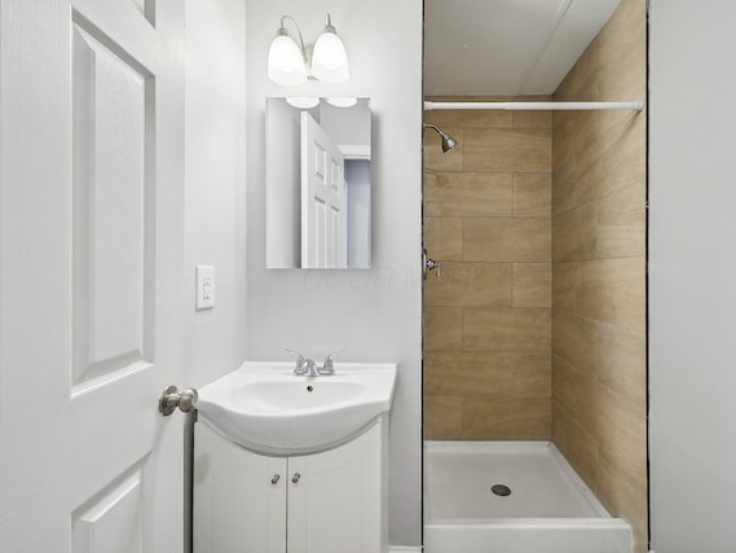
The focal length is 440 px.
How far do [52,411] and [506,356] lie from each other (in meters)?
2.52

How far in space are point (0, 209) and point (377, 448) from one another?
105cm

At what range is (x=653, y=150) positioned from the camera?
5.01ft

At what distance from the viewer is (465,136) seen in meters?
2.73

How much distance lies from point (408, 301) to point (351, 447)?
0.62 meters

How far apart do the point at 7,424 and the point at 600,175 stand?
221cm

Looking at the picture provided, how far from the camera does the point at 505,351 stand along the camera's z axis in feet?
8.98

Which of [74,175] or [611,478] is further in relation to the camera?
[611,478]

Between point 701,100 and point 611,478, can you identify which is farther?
point 611,478

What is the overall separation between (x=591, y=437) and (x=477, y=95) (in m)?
2.05

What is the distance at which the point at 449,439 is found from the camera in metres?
2.75

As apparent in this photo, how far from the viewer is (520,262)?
2.73 metres

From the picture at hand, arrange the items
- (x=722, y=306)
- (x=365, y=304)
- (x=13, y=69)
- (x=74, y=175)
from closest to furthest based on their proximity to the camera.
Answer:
1. (x=13, y=69)
2. (x=74, y=175)
3. (x=722, y=306)
4. (x=365, y=304)

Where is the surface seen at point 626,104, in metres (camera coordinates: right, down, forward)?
(0.99, -0.66, 1.66)

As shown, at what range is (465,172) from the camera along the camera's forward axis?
8.95 ft

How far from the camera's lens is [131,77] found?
76 cm

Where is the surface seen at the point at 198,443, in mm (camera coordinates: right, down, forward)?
(-488, 482, 1301)

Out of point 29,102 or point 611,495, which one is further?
point 611,495

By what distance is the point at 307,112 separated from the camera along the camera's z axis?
67.0 inches

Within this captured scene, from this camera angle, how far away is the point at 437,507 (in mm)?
2064

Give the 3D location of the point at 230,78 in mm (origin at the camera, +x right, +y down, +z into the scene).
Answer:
(-490, -710, 1609)

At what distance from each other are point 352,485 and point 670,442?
42.5 inches

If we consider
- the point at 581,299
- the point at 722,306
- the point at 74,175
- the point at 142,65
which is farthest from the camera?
the point at 581,299
